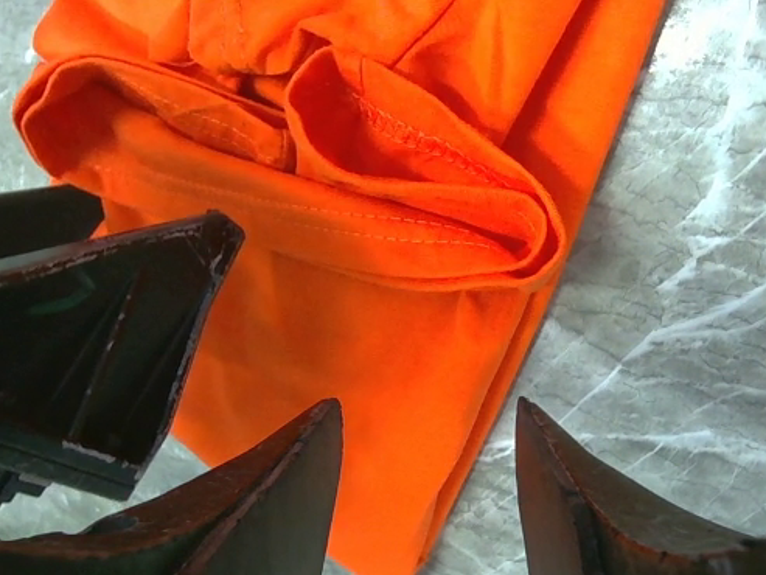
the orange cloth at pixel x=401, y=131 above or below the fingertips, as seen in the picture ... above
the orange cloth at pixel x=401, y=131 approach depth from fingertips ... 6.5 cm
